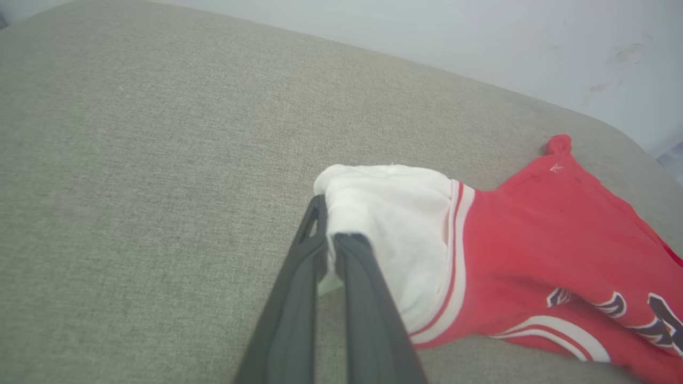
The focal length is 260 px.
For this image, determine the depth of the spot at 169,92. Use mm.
236 millimetres from the camera.

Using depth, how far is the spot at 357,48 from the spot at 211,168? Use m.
Best guess: 0.336 metres.

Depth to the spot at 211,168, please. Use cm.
19.5 centimetres, roughly.

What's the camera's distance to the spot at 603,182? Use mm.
Somewhere near 325 millimetres.

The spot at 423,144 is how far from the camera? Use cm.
Estimated at 27.6 centimetres.

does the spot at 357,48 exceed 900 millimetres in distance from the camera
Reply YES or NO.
NO

